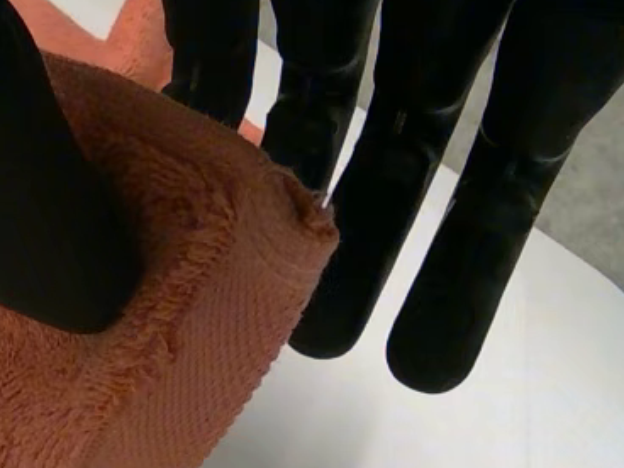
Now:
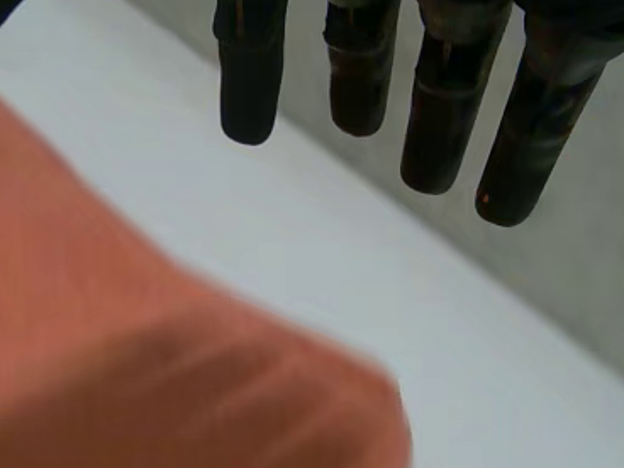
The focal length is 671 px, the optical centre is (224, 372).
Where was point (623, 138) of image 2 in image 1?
out of view
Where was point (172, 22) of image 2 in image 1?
out of view
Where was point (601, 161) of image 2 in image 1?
out of view
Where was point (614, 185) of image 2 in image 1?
out of view
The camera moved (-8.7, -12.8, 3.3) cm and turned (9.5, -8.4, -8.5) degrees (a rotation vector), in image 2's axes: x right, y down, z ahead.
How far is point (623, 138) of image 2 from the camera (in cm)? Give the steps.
Match in image 1: out of view, so can't triangulate
Depth ≈ 55.1 cm
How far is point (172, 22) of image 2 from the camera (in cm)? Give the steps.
Match in image 1: out of view, so can't triangulate
Depth ≈ 74.3 cm
